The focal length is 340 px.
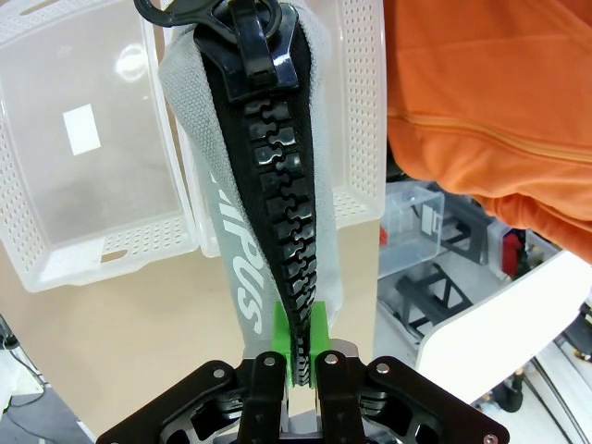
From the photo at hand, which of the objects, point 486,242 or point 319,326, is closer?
point 319,326

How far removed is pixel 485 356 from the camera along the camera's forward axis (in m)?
0.88

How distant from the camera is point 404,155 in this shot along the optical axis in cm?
45.7

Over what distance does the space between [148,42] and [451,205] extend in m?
1.60

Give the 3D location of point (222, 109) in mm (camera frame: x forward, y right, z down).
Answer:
(87, -21, -32)

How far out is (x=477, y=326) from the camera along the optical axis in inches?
30.19

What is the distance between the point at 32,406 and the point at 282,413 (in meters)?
2.33

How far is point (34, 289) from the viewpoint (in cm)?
28.3

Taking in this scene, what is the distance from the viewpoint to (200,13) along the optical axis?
0.261 feet

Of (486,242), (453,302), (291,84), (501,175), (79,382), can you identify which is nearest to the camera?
(291,84)

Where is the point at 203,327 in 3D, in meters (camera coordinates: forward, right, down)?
(0.467, -0.138, 0.149)

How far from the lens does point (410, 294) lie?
171.4 cm

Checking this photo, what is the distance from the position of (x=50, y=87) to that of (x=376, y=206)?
1.302 ft

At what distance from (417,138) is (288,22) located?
0.36 m

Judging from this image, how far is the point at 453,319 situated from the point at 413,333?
4.048 feet

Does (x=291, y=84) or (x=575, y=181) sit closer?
(x=291, y=84)

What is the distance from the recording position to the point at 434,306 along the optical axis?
160.9 centimetres

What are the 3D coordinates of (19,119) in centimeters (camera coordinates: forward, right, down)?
(26.7, -30.8, -11.8)

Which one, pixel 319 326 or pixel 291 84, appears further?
pixel 319 326

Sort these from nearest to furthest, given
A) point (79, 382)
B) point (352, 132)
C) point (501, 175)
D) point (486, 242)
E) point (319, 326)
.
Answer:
point (319, 326) → point (501, 175) → point (352, 132) → point (79, 382) → point (486, 242)

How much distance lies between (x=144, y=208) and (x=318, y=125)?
323 millimetres

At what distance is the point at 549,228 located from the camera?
0.35 meters

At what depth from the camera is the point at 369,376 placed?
0.10 m
